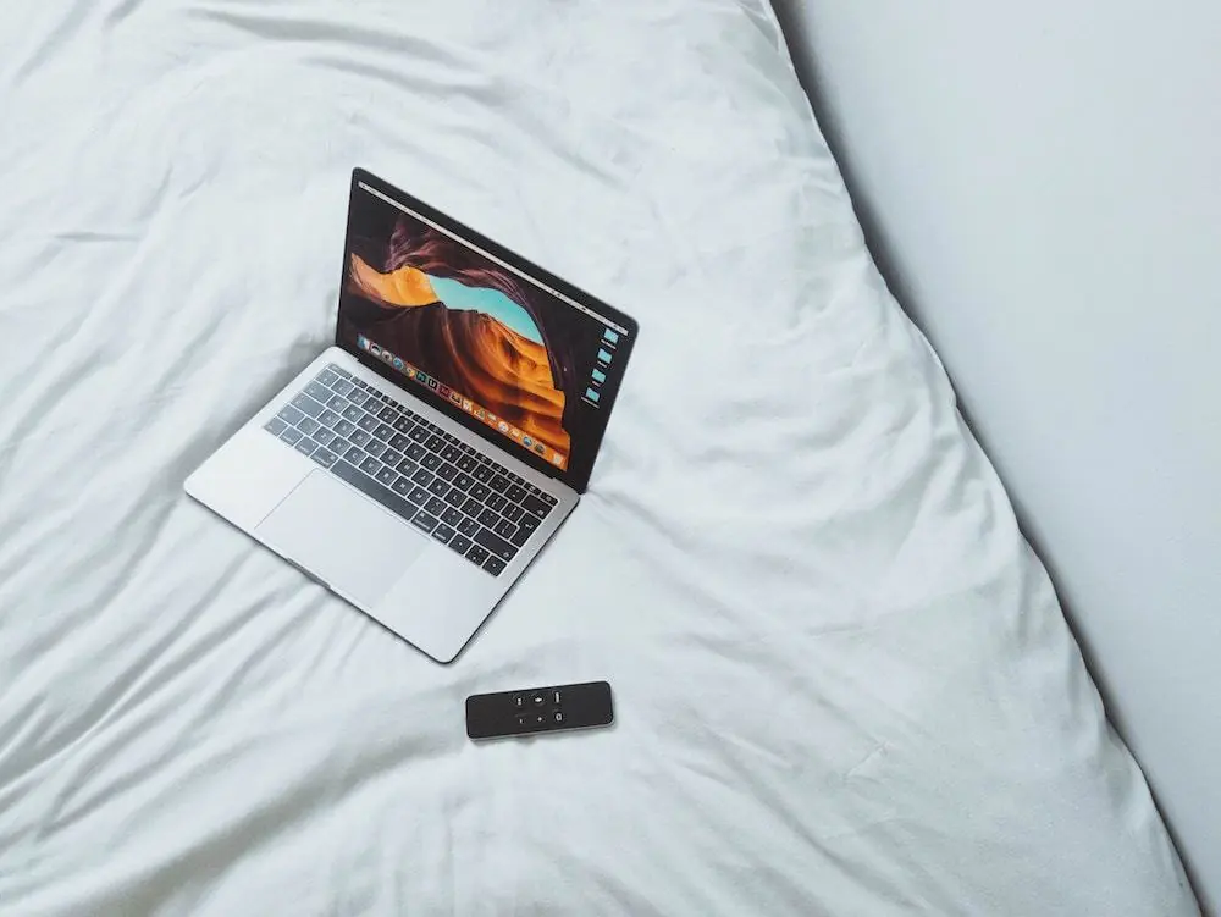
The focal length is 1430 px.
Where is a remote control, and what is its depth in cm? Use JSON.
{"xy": [539, 710], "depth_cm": 128.4}
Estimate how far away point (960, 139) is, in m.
1.504
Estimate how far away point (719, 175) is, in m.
1.609
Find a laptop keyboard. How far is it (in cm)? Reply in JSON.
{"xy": [413, 469], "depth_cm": 143.3}
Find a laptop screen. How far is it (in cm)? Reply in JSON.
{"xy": [480, 332], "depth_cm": 138.2}
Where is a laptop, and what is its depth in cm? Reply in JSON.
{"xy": [427, 425], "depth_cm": 146.4}
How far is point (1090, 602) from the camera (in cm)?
134.9
